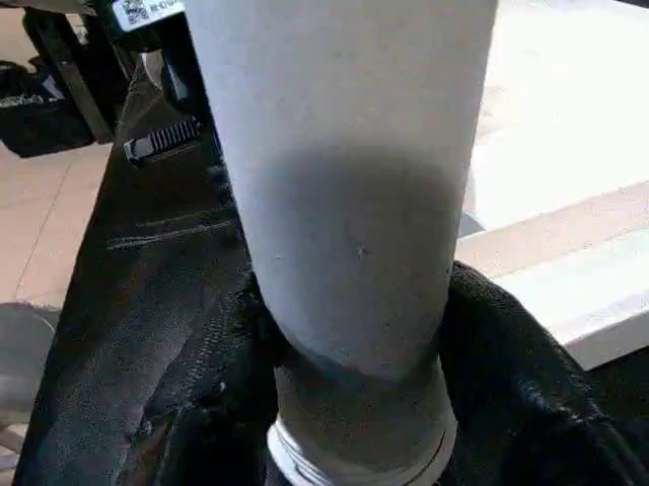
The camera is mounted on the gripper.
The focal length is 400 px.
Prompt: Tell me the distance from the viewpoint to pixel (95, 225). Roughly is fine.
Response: I'd estimate 10 inches.

